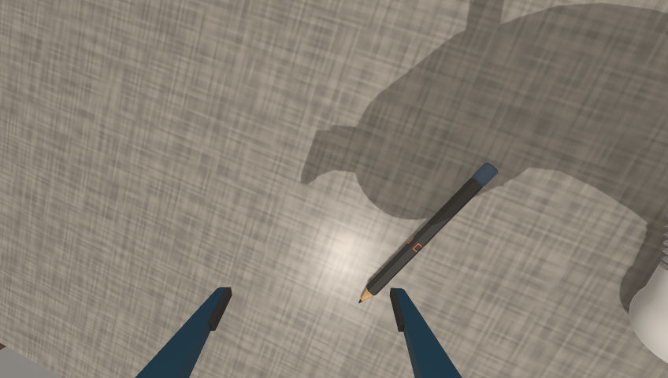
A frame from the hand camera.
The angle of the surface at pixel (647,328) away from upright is 8 deg.
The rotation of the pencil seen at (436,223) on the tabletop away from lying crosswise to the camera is 51 deg.
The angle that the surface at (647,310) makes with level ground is 87 deg.
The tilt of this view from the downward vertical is 14 deg.
